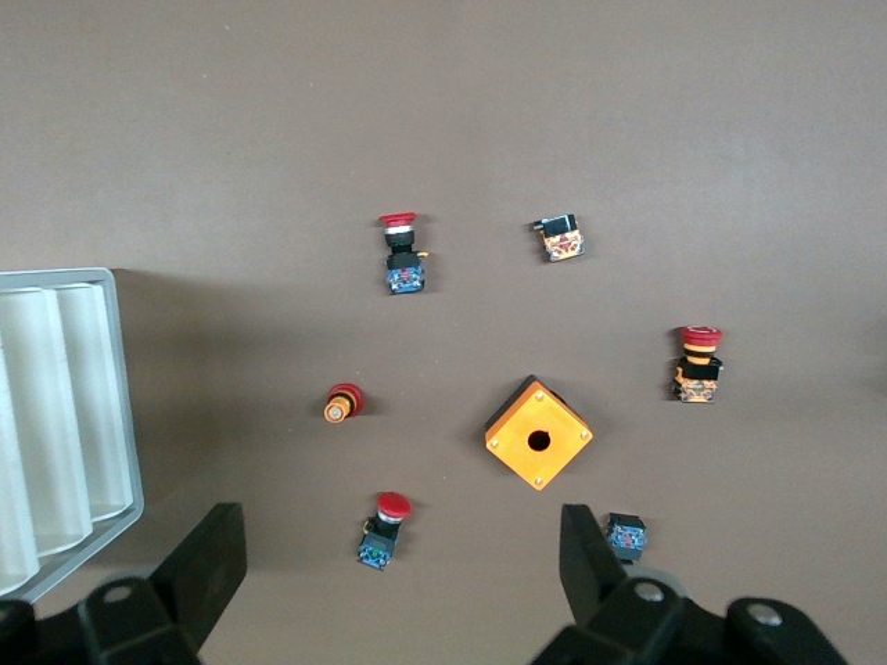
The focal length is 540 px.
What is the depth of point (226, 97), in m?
0.530
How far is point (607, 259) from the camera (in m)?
0.540
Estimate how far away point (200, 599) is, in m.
0.123
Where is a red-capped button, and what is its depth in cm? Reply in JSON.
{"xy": [392, 504], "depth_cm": 57.9}
